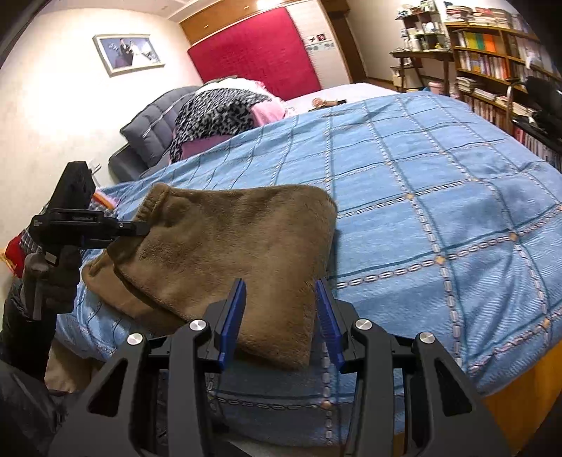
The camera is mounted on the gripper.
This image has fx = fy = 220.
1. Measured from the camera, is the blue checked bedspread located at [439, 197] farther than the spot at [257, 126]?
No.
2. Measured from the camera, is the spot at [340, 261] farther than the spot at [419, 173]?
No.
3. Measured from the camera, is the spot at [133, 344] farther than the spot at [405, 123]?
No.
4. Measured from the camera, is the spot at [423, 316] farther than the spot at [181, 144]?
No.
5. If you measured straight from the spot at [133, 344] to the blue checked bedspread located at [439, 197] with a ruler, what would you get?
The straight-line distance between the spot at [133, 344] and the blue checked bedspread located at [439, 197] is 13.8 in.
